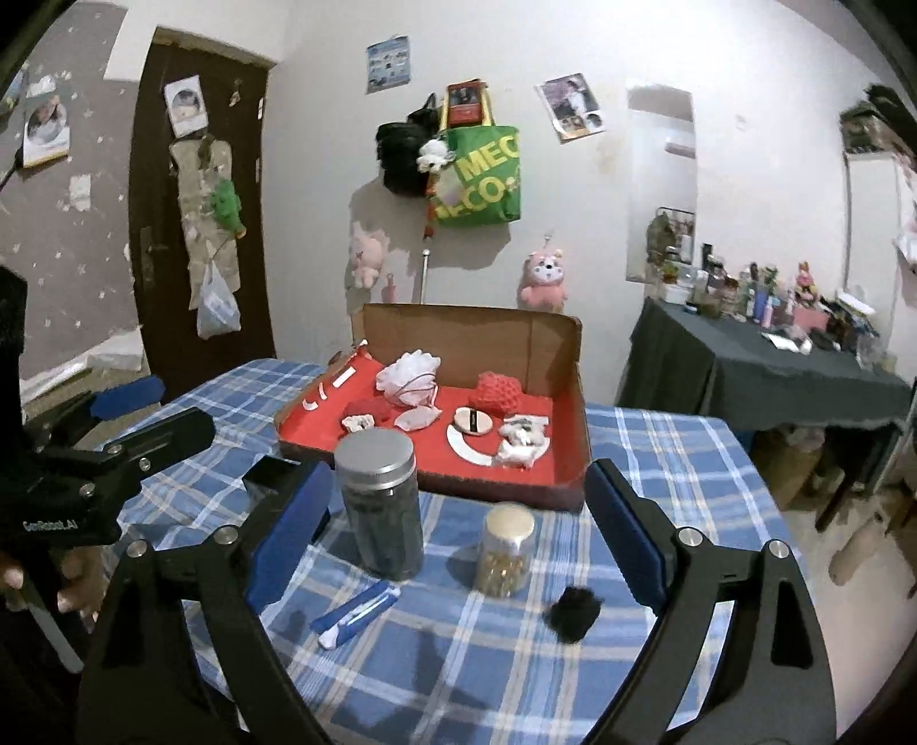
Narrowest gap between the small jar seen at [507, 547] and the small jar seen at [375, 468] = 4.7 cm
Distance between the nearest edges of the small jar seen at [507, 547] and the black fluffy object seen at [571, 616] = 2.9 cm
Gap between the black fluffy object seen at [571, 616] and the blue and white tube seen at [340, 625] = 11.7 cm
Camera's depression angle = 24°
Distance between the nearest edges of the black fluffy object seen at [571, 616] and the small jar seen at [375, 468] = 11.1 cm
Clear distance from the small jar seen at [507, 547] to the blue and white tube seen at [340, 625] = 6.1 cm
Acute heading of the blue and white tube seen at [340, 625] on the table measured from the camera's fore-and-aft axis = 44°
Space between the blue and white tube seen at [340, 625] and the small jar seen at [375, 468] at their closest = 0.9 cm
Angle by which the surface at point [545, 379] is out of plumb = 2°
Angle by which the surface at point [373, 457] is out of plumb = 87°
